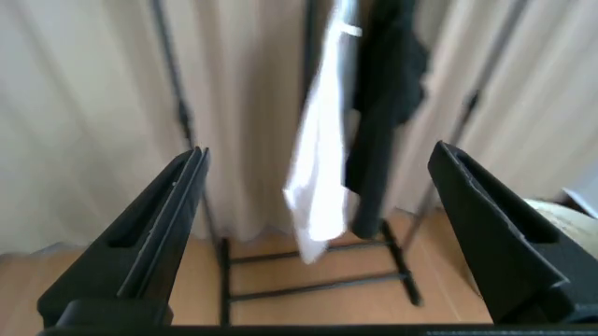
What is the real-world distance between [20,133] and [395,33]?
1073 millimetres

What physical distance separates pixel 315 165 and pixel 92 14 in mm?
629

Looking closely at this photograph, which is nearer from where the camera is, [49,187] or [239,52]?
[239,52]

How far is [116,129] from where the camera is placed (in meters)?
0.927

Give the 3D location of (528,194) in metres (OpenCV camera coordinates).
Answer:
(1.139, 0.138, 1.513)

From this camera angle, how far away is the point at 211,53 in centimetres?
78.7

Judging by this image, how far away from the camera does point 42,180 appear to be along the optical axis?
1037 millimetres

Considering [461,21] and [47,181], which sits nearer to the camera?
[461,21]

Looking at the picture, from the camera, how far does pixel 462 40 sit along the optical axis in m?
0.841

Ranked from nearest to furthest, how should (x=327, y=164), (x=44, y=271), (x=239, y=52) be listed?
(x=327, y=164), (x=239, y=52), (x=44, y=271)

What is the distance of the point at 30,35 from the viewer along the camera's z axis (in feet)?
2.334

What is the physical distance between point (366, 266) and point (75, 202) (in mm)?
1186

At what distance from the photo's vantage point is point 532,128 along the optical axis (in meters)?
1.142

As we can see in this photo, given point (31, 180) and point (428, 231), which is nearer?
point (31, 180)

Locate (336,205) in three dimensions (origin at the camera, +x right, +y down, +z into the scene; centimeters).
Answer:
(7.4, 7.6, 60.4)

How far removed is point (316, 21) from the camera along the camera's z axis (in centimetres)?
74.1

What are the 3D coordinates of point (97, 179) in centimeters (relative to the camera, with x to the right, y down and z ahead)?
(-71.5, 4.5, 106.8)

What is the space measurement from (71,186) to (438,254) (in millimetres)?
1503

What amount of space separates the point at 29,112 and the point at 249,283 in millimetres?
930

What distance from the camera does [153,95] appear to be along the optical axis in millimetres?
859

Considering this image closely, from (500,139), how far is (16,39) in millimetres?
1499

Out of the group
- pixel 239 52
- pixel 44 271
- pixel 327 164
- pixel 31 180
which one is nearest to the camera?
pixel 327 164

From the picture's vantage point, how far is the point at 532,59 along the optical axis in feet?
3.139
